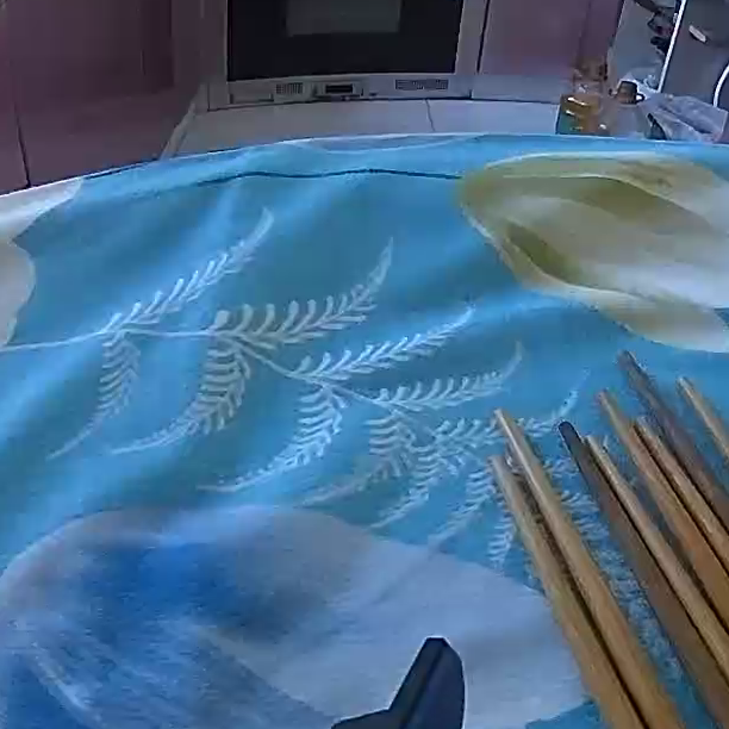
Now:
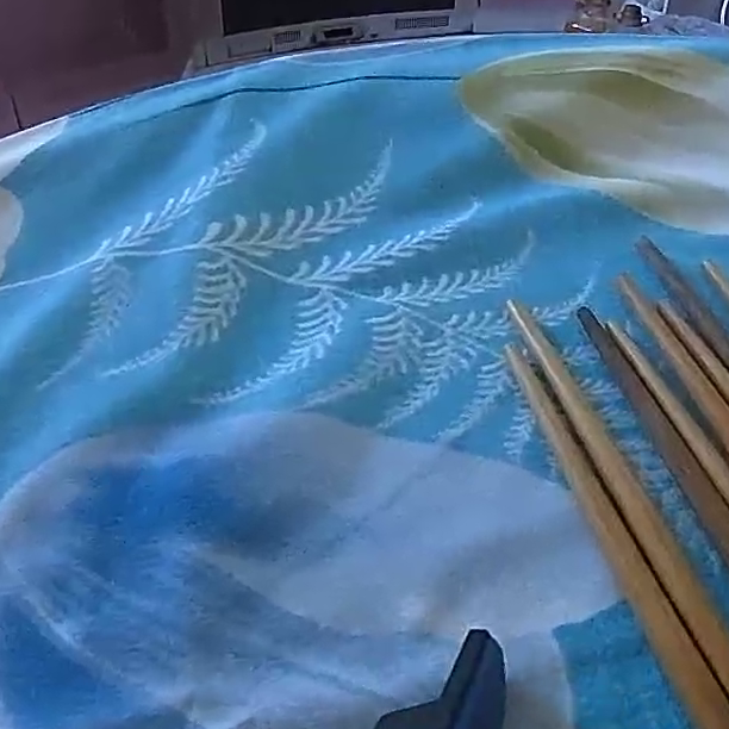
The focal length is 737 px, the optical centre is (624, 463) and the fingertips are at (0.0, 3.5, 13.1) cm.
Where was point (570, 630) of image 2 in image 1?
[541, 726]
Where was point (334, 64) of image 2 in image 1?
[341, 153]
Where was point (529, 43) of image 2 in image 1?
[528, 141]
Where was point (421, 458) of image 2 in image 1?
[411, 559]
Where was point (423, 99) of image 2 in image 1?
[425, 197]
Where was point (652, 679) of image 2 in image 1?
out of view
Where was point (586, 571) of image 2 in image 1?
[558, 672]
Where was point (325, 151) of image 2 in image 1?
[330, 245]
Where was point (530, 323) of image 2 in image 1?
[516, 432]
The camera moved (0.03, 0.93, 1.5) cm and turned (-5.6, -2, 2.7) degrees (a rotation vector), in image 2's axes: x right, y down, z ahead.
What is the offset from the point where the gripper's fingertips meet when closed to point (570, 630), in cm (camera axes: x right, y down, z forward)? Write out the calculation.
Same point in image 1: (541, 726)
Lens distortion: too large to triangulate
Depth by eye ≈ 13.4 cm
Right of the camera = (x − centre x) × depth ÷ focal length = (570 − 624) × 13.4 ÷ 737 = -1.0 cm
Down from the camera = (y − centre y) × depth ÷ focal length = (630 − 463) × 13.4 ÷ 737 = 3.0 cm
From the fingertips = (right, down, depth) − fingertips = (-1.0, 3.0, 13.4) − (0.0, 3.5, 13.1) = (-1.0, -0.5, 0.3) cm
Would the fingertips close on that exact spot? yes
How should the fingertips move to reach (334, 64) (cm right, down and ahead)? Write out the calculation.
Same point in image 1: (341, 153)
Lens distortion: too large to triangulate
Depth by eye ≈ 23.4 cm
Right of the camera ≈ -11.1 cm
Down from the camera ≈ -15.2 cm
From the fingertips = (right, down, depth) − fingertips = (-11.1, -15.2, 23.4) − (0.0, 3.5, 13.1) = (-11.1, -18.7, 10.3) cm
Would the fingertips close on that exact spot? no
